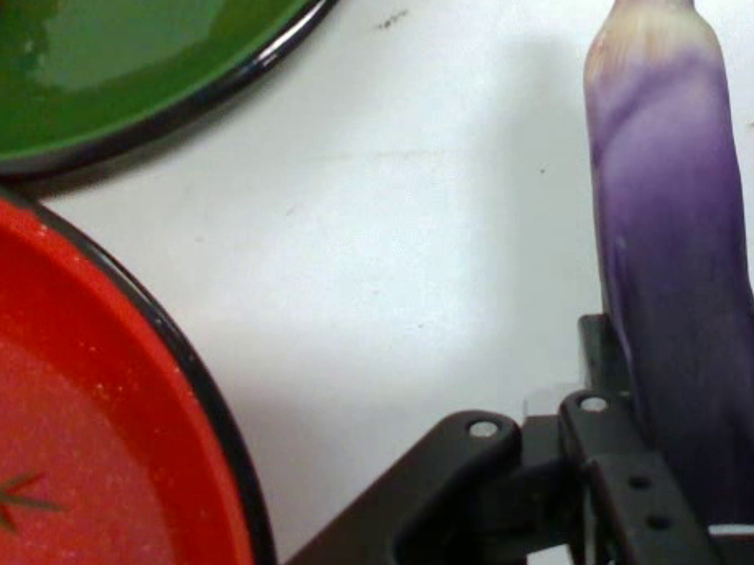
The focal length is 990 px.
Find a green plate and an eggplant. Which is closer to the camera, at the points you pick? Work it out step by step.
Green plate: pixel (196, 25), depth ≈ 27.0 cm
Eggplant: pixel (672, 224), depth ≈ 17.7 cm
Depths: 17.7 < 27.0
Closer to the camera: eggplant
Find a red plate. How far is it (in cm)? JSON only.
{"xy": [96, 486], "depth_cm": 24.3}
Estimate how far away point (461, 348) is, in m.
0.256
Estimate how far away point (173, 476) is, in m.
0.235
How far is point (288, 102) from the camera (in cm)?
27.1
